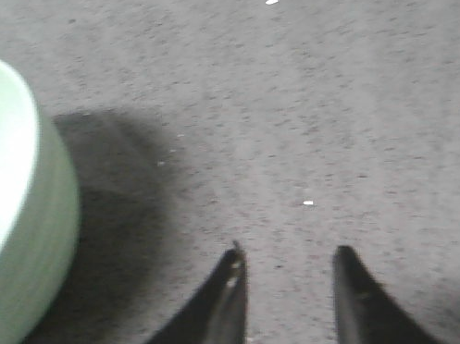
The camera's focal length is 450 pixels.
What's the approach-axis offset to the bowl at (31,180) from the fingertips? About 81 mm
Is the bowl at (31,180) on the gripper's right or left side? Left
